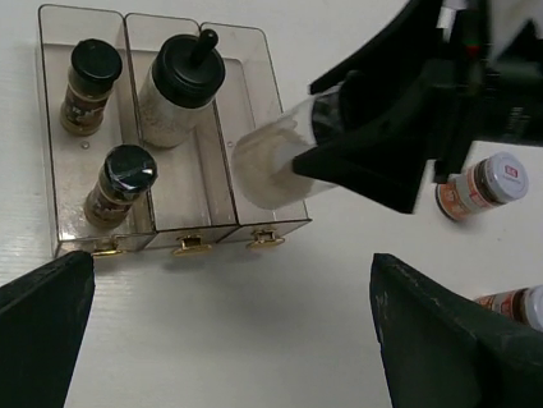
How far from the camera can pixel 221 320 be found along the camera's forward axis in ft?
1.619

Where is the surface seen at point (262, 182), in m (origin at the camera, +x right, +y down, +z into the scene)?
(-0.007, -0.016, 0.367)

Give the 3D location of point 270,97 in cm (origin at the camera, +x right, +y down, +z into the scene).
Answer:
(-0.2, -11.7, 55.6)

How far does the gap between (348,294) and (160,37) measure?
13.73 inches

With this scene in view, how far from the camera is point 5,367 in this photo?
0.310 ft

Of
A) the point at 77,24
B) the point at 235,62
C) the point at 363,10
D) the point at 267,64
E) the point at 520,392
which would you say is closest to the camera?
the point at 520,392

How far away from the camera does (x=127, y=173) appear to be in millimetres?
382

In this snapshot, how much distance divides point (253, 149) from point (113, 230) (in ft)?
0.604

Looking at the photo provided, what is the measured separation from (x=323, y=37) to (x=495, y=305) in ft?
1.334

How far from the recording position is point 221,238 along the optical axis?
1.628 feet

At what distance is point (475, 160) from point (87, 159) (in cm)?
54.9

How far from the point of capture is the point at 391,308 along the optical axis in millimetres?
128

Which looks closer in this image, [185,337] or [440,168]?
[440,168]

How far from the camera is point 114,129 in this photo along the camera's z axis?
1.654ft

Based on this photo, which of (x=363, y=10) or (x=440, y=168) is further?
(x=363, y=10)

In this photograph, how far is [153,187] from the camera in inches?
19.89

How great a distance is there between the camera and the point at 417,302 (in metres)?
0.108

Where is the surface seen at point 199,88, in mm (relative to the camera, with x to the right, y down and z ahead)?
(-62, -99, 432)

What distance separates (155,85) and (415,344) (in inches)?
15.04

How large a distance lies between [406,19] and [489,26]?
65 millimetres

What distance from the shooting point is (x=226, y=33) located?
22.02 inches

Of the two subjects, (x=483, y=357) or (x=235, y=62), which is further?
(x=235, y=62)

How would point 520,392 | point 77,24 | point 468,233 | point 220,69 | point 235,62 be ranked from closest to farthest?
point 520,392 < point 220,69 < point 77,24 < point 235,62 < point 468,233
